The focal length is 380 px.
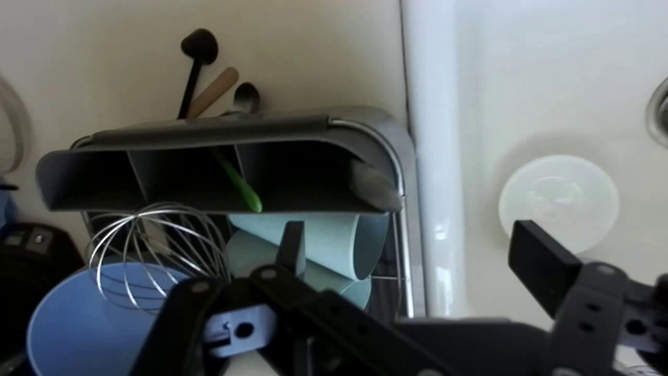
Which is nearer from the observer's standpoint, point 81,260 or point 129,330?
point 129,330

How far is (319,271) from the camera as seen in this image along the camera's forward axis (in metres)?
0.324

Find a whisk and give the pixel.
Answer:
[140,250]

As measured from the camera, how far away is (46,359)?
1.142ft

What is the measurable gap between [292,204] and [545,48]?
0.395 metres

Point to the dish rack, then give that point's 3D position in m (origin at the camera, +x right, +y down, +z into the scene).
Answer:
[414, 247], at (0.074, 0.054, 0.363)

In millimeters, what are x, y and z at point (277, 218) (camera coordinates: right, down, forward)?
(-48, 22, 311)

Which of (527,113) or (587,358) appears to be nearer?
(587,358)

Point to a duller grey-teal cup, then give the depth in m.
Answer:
(326, 274), 0.322 m

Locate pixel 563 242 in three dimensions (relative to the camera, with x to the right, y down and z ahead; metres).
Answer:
(0.307, 0.070, 0.519)

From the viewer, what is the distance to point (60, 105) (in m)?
0.506

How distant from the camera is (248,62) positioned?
40.7cm

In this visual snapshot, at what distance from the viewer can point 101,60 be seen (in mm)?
462

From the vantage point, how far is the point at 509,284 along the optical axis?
0.569m

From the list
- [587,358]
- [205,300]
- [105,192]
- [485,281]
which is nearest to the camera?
[587,358]

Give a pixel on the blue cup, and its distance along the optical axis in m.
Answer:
(312, 235), 0.293 m

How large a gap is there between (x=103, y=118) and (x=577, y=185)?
2.033 ft

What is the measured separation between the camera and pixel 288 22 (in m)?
0.376

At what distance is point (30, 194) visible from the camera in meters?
0.589

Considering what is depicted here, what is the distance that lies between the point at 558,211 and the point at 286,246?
49.2cm

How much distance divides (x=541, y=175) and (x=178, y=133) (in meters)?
0.448
